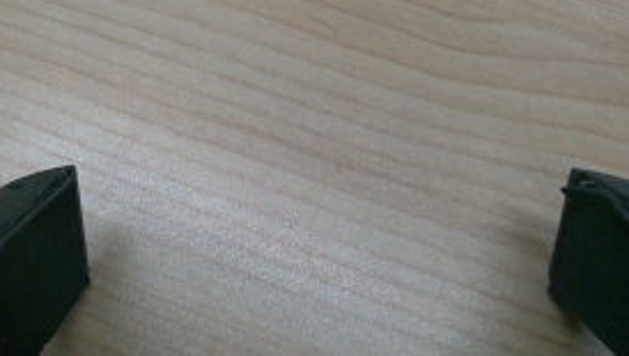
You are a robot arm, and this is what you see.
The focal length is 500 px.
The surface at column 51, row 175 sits 7.5 centimetres from the camera.
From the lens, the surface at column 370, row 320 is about 9.6 centimetres away.
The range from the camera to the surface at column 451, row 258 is 10.1 centimetres.
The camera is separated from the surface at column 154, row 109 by 10.9 centimetres.
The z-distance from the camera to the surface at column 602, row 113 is 11.6 centimetres.
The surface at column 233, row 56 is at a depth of 11.5 centimetres.
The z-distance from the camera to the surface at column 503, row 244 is 10.3 centimetres.
